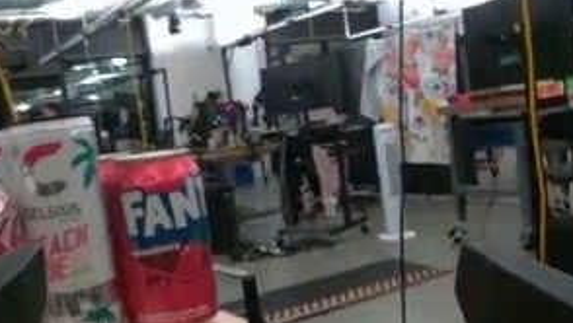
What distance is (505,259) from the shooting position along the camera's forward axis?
0.334 ft

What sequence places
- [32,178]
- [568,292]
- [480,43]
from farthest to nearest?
1. [480,43]
2. [32,178]
3. [568,292]

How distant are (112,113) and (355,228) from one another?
7.263 ft

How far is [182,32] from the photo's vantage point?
5.108 m

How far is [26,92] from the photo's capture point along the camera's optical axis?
4.833 m

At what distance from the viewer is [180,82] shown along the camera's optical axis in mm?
5114

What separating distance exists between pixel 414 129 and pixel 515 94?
9.130 ft

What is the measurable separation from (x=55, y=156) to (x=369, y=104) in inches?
199.10

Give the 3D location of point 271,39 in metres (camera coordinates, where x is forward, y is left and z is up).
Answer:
(5.231, 0.138, 1.013)

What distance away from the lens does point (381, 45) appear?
537.1 cm

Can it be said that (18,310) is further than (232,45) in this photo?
No

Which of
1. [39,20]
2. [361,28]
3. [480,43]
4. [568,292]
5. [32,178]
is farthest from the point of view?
[361,28]

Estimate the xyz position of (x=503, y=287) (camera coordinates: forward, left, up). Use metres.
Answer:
(0.097, -0.031, -0.018)

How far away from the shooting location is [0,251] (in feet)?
1.138

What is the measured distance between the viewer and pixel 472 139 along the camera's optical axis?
4.961 meters

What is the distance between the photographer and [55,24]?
485.7 cm

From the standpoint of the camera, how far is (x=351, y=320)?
3.281m

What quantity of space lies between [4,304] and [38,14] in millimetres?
5256

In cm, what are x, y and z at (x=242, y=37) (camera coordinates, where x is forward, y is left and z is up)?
(518.4, 37.7, 102.6)

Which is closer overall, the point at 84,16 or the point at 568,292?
the point at 568,292

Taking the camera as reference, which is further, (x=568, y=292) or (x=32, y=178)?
(x=32, y=178)

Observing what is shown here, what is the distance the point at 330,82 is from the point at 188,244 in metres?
4.890

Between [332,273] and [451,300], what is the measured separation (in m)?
0.946
